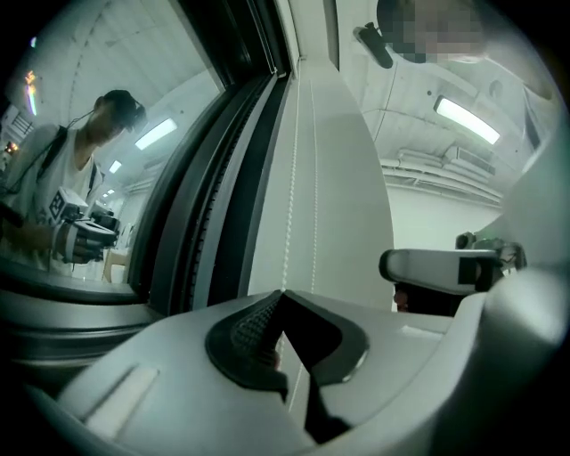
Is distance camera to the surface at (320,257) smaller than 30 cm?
Yes

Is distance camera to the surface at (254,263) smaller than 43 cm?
Yes

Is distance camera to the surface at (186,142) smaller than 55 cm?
Yes

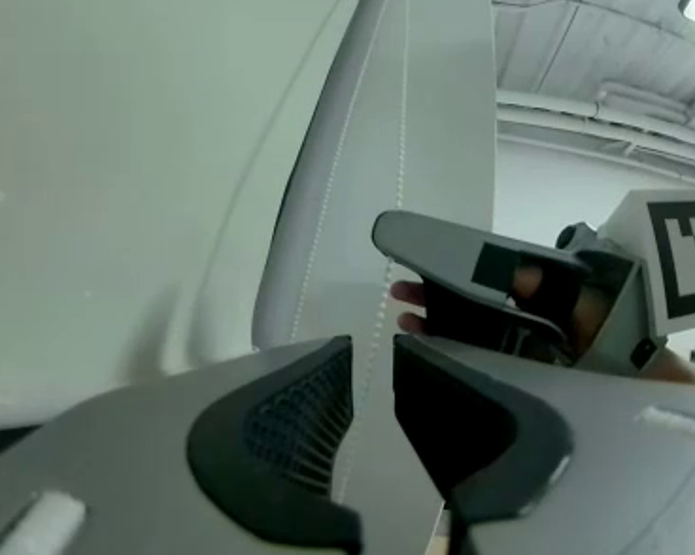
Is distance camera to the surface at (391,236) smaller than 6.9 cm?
No

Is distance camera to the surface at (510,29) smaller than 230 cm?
Yes

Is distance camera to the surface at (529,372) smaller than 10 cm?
Yes

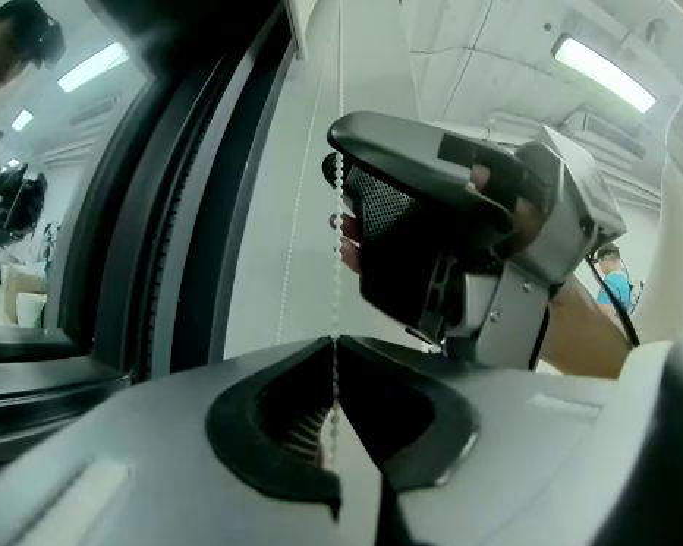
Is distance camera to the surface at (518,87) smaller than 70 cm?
No

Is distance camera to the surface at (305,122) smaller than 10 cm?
No

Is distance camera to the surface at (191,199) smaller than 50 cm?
Yes

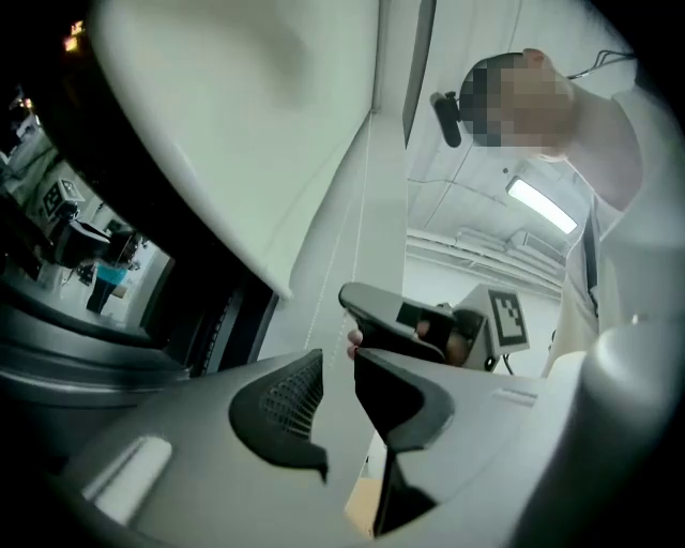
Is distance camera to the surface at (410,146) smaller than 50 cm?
No

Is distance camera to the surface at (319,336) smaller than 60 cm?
Yes

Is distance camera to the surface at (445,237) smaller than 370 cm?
Yes

